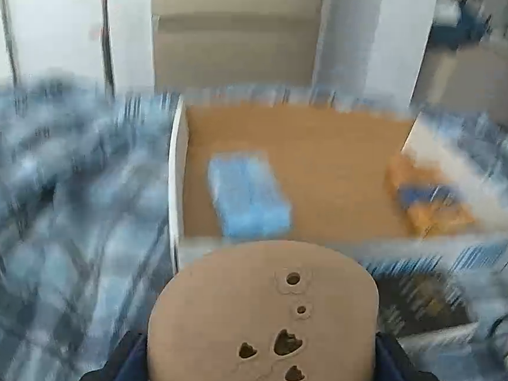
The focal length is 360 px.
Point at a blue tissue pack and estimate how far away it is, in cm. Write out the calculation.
Location: (251, 206)
Opposite edges: (212, 198), (281, 193)
Size in the image = sqrt((281 - 212)^2 + (198 - 193)^2) = 69 px
Actual size ≈ 4.5 cm
Depth = focal length * actual size / size in the image = 360 * 4.5 / 69 = 23.5 cm
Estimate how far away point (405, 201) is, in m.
0.265
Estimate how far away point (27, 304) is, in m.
0.180
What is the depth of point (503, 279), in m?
0.231
